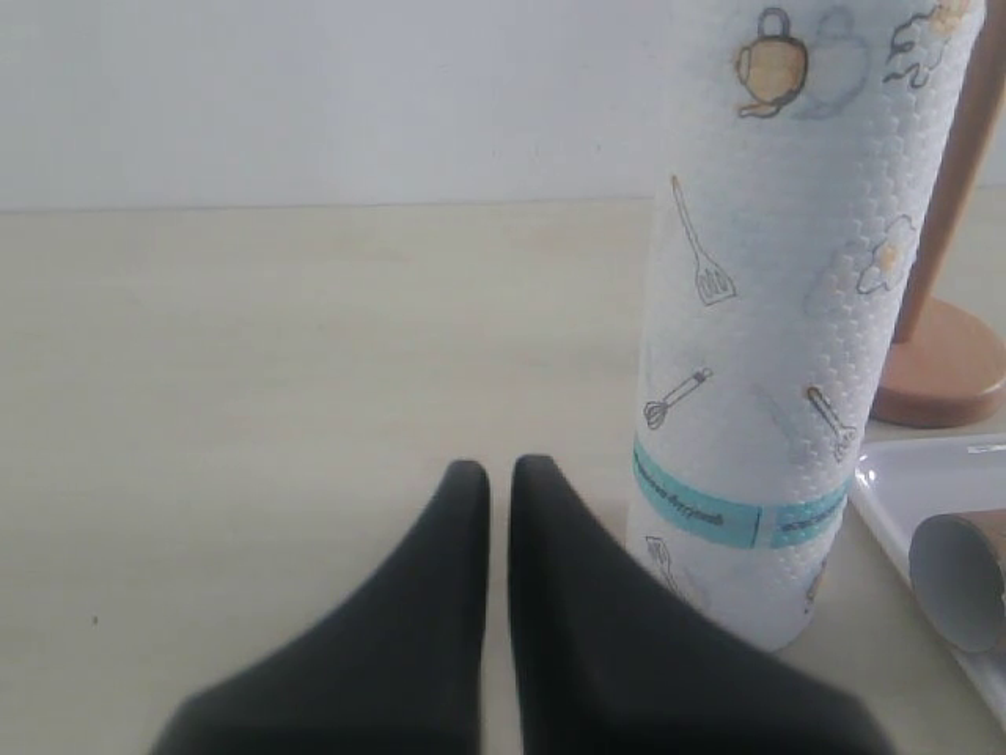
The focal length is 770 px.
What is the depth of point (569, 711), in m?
0.06
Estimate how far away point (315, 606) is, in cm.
32.1
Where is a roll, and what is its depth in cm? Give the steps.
Location: (788, 348)
Edge pixels: (649, 261), (894, 331)
Size in pixels = sqrt((894 - 649)^2 + (331 - 261)^2) = 255 px
True size ≈ 7.5 cm
Depth = focal length * true size / size in pixels = 770 * 7.5 / 255 = 22.6 cm
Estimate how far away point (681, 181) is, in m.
0.22
